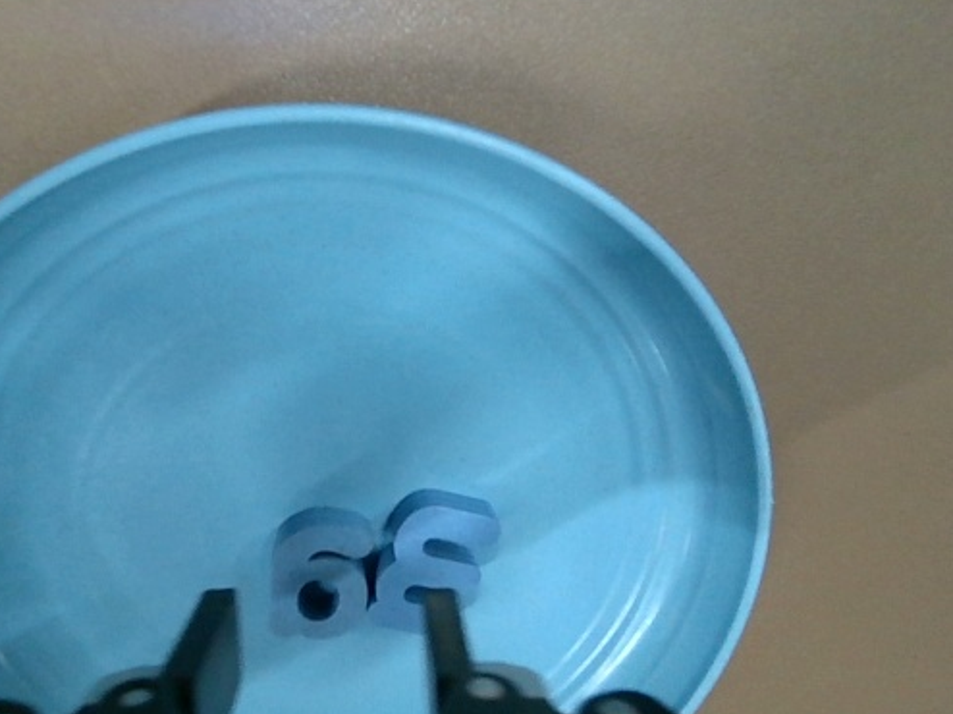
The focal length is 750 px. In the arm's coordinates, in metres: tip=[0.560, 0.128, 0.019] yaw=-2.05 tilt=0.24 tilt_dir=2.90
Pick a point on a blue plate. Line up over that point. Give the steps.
Blue plate: at (244, 319)
Going straight down, the gripper lands at: (328, 577)
Error right in the image ~ -0.016 m
Error up in the image ~ 0.064 m
Image right, in the arm's axes = (cos(yaw), sin(yaw)) = (cos(-2.05), sin(-2.05)) = (-0.461, -0.887)
Image up, in the arm's axes = (-sin(yaw), cos(yaw)) = (0.887, -0.461)
Move = error right * image right + error up * image up = -0.016 * (-0.461, -0.887) + 0.064 * (0.887, -0.461) = (0.064, -0.015) m
New position = tip + move = (0.560, 0.128) + (0.064, -0.015) = (0.624, 0.113) m
Length of the move = sqrt(0.064**2 + (-0.015)**2) = 0.066 m
Lined up already (within 0.02 m)? 0.066 >= 0.02, so no
